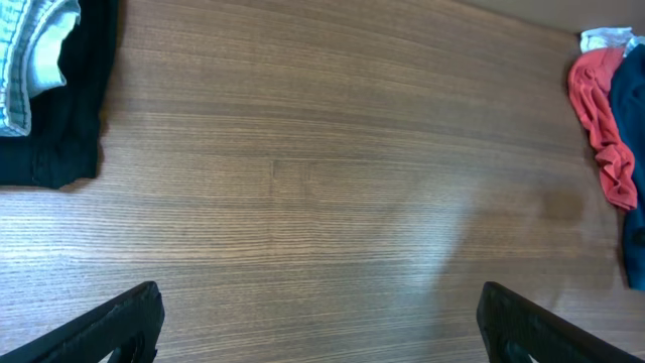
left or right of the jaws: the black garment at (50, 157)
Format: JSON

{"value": "left"}

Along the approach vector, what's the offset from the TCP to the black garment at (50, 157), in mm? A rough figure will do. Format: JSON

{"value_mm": 158}

